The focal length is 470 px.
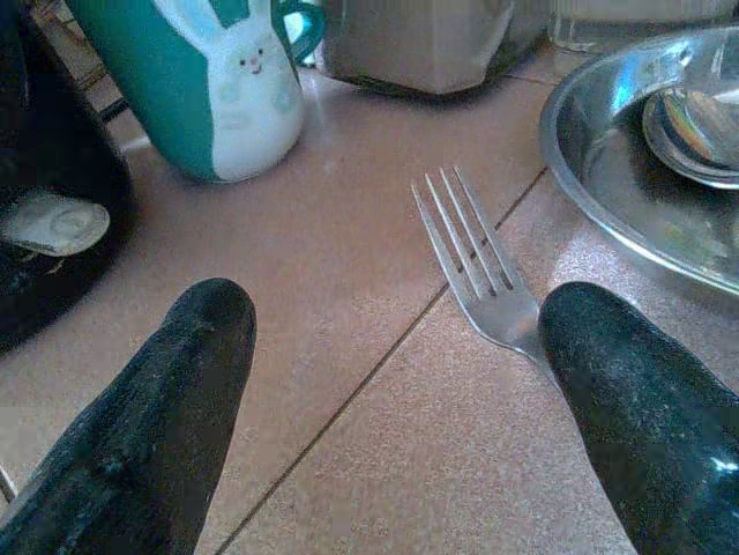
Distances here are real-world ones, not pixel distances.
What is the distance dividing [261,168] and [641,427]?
19.4 centimetres

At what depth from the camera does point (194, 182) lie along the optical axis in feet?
0.755

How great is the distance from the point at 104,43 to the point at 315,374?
0.147 metres

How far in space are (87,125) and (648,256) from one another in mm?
207

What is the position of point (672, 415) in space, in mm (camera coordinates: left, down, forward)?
(-39, 18, 61)

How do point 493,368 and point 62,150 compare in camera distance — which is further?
point 62,150

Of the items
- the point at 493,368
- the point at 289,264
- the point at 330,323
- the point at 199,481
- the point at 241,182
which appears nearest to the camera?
the point at 199,481

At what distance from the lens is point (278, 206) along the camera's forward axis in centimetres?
20.8

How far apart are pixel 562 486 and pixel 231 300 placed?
92 mm

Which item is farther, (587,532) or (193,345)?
(587,532)

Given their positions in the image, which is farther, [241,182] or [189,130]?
[241,182]

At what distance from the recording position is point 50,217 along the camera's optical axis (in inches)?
6.39

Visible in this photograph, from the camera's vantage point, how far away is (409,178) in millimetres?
204

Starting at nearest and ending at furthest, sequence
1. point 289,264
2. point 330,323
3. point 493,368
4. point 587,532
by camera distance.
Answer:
point 587,532
point 493,368
point 330,323
point 289,264

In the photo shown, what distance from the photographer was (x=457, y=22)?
204 millimetres

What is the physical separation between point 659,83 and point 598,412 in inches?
6.36

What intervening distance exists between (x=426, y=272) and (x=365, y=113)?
4.57 inches

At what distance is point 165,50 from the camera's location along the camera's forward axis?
0.171 m

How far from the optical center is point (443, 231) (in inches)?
7.06

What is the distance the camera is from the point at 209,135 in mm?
197

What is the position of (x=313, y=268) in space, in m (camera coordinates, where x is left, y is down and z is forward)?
(0.023, -0.003, 0.180)

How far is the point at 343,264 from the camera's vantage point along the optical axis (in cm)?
17.9

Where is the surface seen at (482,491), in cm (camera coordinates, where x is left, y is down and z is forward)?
(-2.8, 5.5, 11.9)
